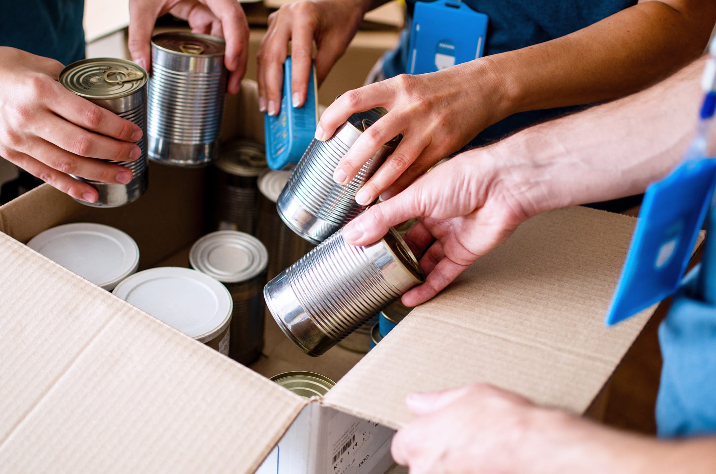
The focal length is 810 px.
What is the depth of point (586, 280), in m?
0.561
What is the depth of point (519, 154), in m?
0.520
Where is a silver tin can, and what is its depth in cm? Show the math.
Location: (339, 289)
Endpoints: (276, 321), (411, 253)
Size in the image = √((411 - 276)² + (321 - 253)²) = 151 px
Physical size ≈ 10.2 cm
Distance = focal length × physical size / size in the image = 810 × 10.2 / 151 = 54.7 cm
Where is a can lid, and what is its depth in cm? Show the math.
Location: (179, 299)
Endpoints: (124, 281), (230, 316)
Size in the image = √((230 - 124)² + (316 - 281)²) = 112 px
Physical size ≈ 8.4 cm
Distance = focal length × physical size / size in the image = 810 × 8.4 / 112 = 60.8 cm
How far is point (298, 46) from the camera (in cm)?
66.8
